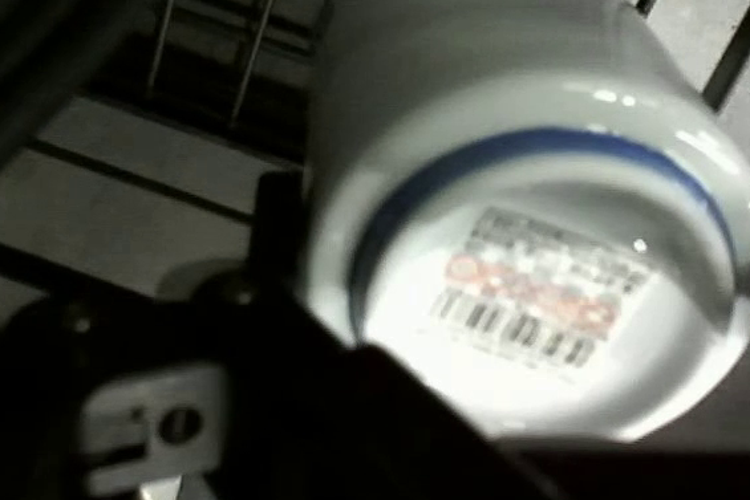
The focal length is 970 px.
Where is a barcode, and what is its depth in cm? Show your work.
Pixel: (525, 334)
Edge pixels: (437, 300), (587, 359)
Apparent size = √((587 − 437)² + (359 − 300)²) = 161 px
True size ≈ 2.5 cm
Depth = focal length × true size / apparent size = 970 × 2.5 / 161 = 15.1 cm
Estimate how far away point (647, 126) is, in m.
0.13
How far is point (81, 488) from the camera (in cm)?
10.1
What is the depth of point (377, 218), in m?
0.14
